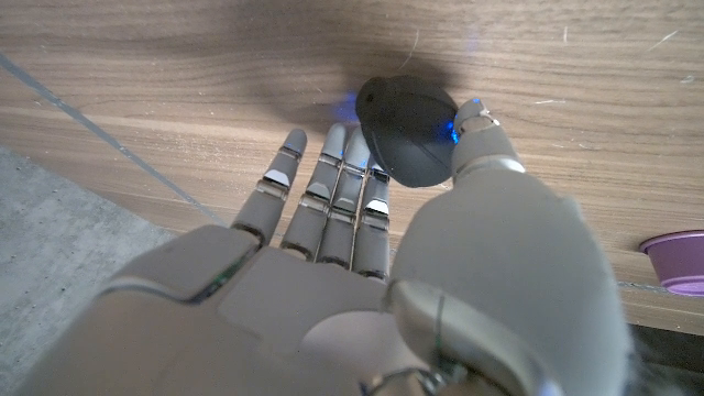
| pixel <94, 275> depth value | 454 mm. |
| 3D dist pixel <98, 34> to pixel <575, 189> | 358 mm. |
| point-to-point distance pixel <94, 275>–pixel <221, 121> | 485 mm. |
| proximity winner pixel <98, 34> vs pixel <615, 31> | Pixel <615, 31>. |
| pixel <575, 189> depth estimate | 200 mm. |
| camera range to pixel <200, 212> | 421 mm. |
| pixel <221, 121> distance from lens | 206 mm. |
| distance from camera to pixel <437, 14> | 114 mm. |
